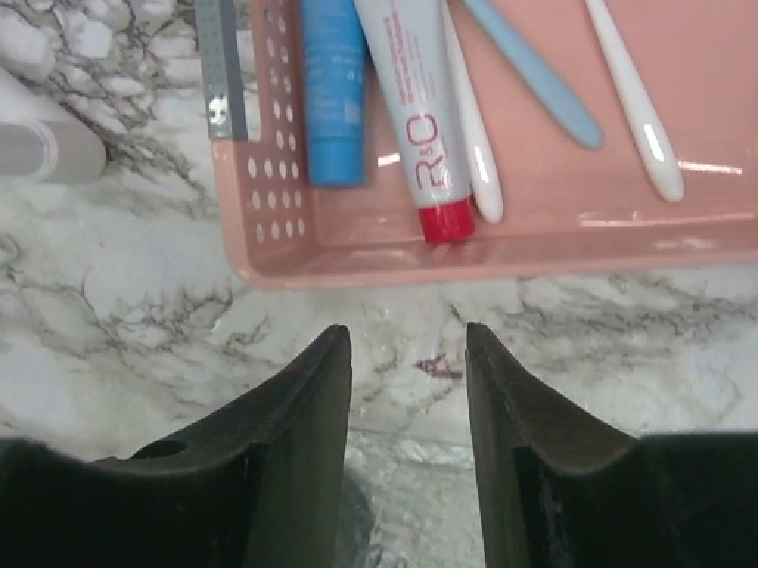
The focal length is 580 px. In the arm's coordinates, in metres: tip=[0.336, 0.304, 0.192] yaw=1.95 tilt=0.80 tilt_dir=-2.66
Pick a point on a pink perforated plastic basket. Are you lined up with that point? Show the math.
Pink perforated plastic basket: pixel (755, 14)
Going straight down, the gripper lands at: (457, 274)
Gap right in the image: about 0.152 m
Gap up in the image: about 0.129 m
Image right, in the arm's axes = (cos(yaw), sin(yaw)) = (cos(1.95), sin(1.95)) = (-0.370, 0.929)
Image up, in the arm's axes = (-sin(yaw), cos(yaw)) = (-0.929, -0.370)
Move = gap right * image right + gap up * image up = 0.152 * (-0.370, 0.929) + 0.129 * (-0.929, -0.370) = (-0.176, 0.093) m
New position = tip + move = (0.336, 0.304) + (-0.176, 0.093) = (0.160, 0.397) m
Distance to move = sqrt((-0.176)^2 + 0.093^2) = 0.199 m
Lined up (within 0.02 m)? 0.199 >= 0.02, so no
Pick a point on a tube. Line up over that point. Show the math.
Tube: pixel (332, 36)
Going straight down, the gripper lands at: (457, 274)
Gap right in the image: about -0.058 m
Gap up in the image: about 0.122 m
Image right, in the arm's axes = (cos(yaw), sin(yaw)) = (cos(1.95), sin(1.95)) = (-0.370, 0.929)
Image up, in the arm's axes = (-sin(yaw), cos(yaw)) = (-0.929, -0.370)
Move = gap right * image right + gap up * image up = -0.058 * (-0.370, 0.929) + 0.122 * (-0.929, -0.370) = (-0.092, -0.099) m
New position = tip + move = (0.336, 0.304) + (-0.092, -0.099) = (0.244, 0.205) m
Distance to move = sqrt((-0.092)^2 + (-0.099)^2) = 0.135 m
Lined up before moving (within 0.02 m)? 0.135 >= 0.02, so no
